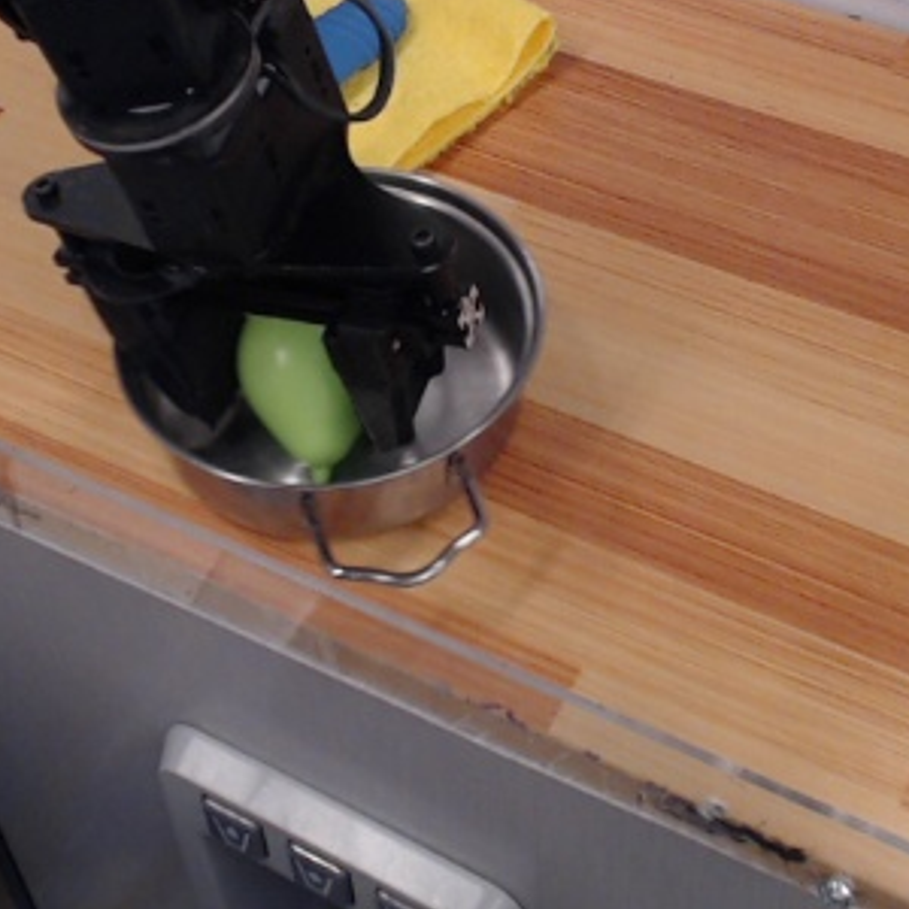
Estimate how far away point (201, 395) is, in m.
0.44
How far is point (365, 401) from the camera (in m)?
0.40
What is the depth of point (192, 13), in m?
0.34
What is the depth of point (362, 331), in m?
0.38
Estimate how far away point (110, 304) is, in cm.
40.7
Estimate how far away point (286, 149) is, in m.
0.38
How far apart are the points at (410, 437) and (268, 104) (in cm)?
8.9
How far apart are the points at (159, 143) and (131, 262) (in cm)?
7.3
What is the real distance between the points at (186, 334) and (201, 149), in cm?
8.7
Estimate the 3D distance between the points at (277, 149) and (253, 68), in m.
0.03
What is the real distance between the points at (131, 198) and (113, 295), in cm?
3.8
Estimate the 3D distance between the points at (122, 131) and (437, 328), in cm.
8.1
